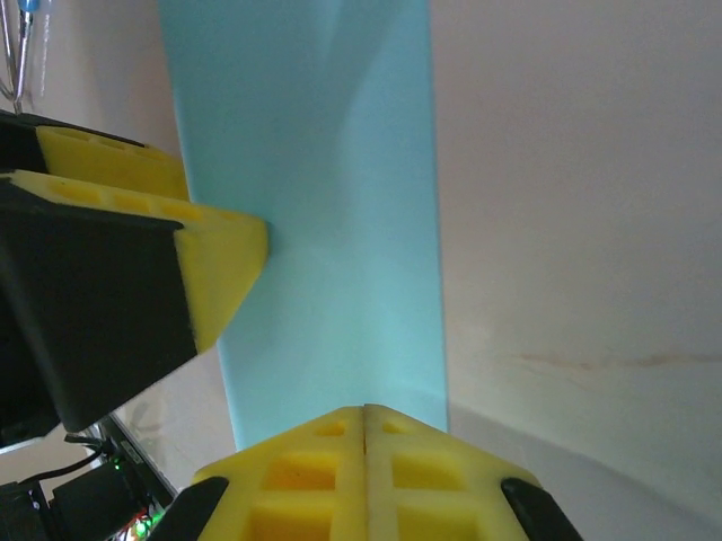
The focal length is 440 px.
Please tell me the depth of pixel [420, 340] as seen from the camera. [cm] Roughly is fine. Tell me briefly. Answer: About 11 centimeters from the camera.
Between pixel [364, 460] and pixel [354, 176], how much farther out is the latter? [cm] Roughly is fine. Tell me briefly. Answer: 4 centimeters behind.
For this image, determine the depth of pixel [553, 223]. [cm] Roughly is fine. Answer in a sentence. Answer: The depth is 8 centimeters.
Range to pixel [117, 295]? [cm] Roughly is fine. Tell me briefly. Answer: Depth: 10 centimeters.
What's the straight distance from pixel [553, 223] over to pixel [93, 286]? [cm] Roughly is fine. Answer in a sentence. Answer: It's about 9 centimeters.
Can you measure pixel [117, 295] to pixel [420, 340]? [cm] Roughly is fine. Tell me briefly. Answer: Estimated: 7 centimeters.
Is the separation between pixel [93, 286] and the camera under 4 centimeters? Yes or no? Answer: No.
